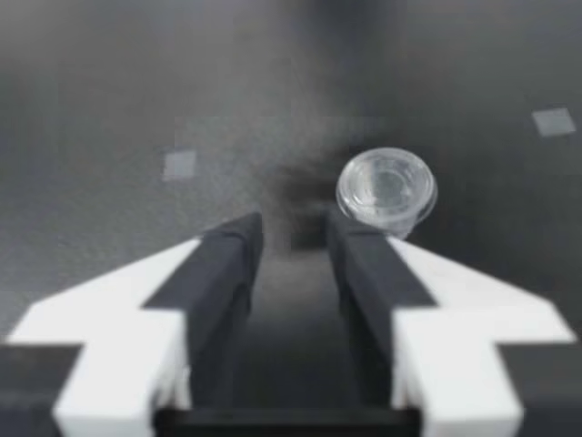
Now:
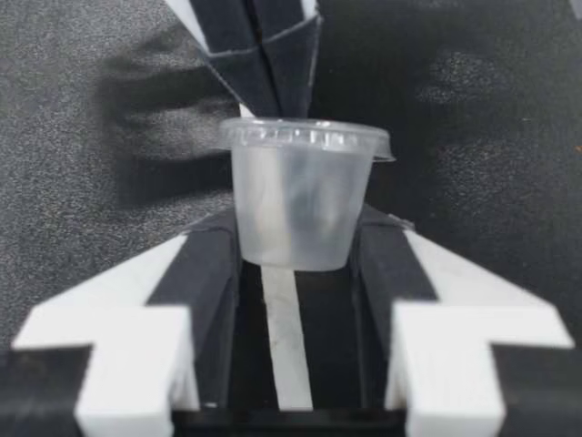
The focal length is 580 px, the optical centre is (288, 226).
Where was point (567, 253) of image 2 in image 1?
[520, 242]
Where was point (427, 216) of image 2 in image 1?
[445, 222]
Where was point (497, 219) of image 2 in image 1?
[483, 226]
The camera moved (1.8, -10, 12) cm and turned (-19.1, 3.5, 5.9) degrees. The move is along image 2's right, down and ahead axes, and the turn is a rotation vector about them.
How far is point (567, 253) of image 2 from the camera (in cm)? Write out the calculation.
Same point in image 1: (520, 242)
Lens distortion: small
Without the rotation = (520, 242) rotated by (19.1, -3.5, -5.9) degrees = (481, 22)
Parallax in y = 22 - 253 = -231 px
Pixels from centre = 22 - 226 = -204 px
Depth = (focal length * move down - pixels from centre * move ahead) / parallax = (580 * (-10) - (-204) * 12) / (-231) = (-5800 - (-2448)) / (-231) = -3352 / (-231) = 14.5 cm
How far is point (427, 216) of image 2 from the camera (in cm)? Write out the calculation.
Same point in image 1: (445, 222)
Lens distortion: small
Without the rotation = (445, 222) rotated by (19.1, -3.5, -5.9) degrees = (405, 7)
Parallax in y = 7 - 216 = -209 px
Pixels from centre = 7 - 226 = -219 px
Depth = (focal length * move down - pixels from centre * move ahead) / parallax = (580 * (-10) - (-219) * 12) / (-209) = (-5800 - (-2628)) / (-209) = -3172 / (-209) = 15.2 cm
